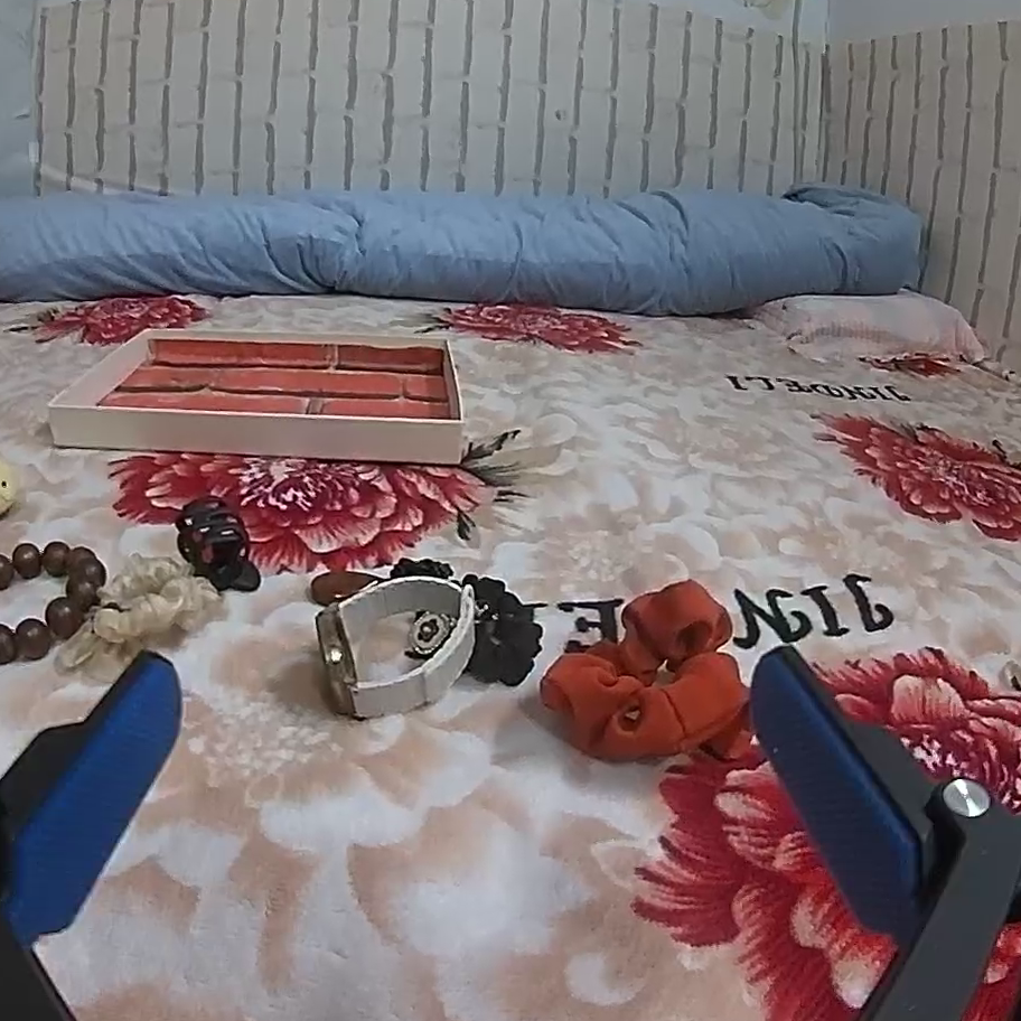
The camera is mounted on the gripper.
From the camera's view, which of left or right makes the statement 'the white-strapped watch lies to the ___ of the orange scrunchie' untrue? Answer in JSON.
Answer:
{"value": "right"}
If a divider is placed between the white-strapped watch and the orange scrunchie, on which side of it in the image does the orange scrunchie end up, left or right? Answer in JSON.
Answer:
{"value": "right"}
